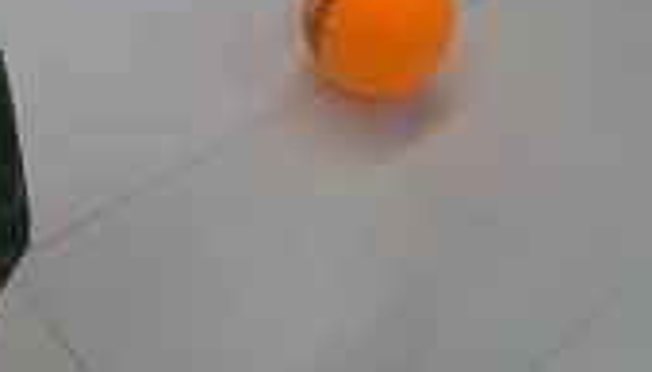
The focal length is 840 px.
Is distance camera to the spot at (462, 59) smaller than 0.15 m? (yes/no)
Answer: no
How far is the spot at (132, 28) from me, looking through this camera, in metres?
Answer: 0.236 m
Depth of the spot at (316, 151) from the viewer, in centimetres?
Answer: 21.3 cm
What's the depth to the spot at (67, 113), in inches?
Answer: 8.4 in
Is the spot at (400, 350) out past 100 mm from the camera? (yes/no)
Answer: yes
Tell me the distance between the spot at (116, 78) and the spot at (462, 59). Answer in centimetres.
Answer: 9.8 cm
